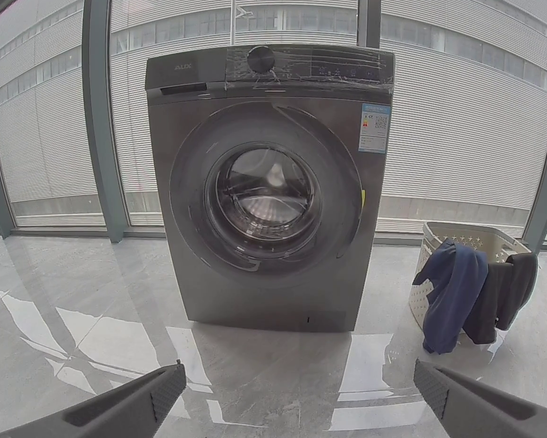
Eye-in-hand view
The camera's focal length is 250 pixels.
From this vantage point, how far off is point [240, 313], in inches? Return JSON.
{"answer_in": 30.1}
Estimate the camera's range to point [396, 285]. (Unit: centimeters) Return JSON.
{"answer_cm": 101.0}
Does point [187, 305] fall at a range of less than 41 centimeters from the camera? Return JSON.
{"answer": false}
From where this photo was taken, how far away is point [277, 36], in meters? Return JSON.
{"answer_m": 1.084}
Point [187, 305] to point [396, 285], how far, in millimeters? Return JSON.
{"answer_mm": 883}
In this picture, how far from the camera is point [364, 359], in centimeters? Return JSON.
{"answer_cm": 65.8}
